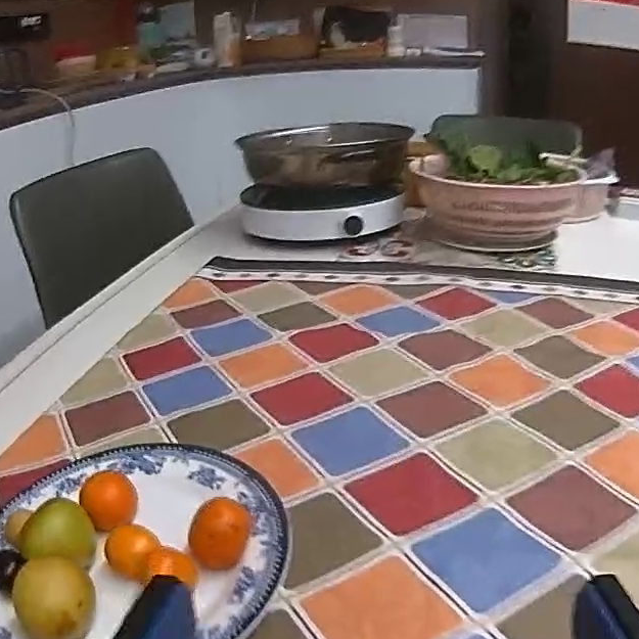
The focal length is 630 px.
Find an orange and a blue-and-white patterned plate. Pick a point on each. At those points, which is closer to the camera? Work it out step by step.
Orange: at (218, 536), depth ≈ 34.7 cm
Blue-and-white patterned plate: at (172, 481), depth ≈ 42.0 cm
Comparison: 34.7 < 42.0
Closer to the camera: orange
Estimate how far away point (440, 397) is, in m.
0.518
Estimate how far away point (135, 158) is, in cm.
101.4
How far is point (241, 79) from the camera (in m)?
1.839
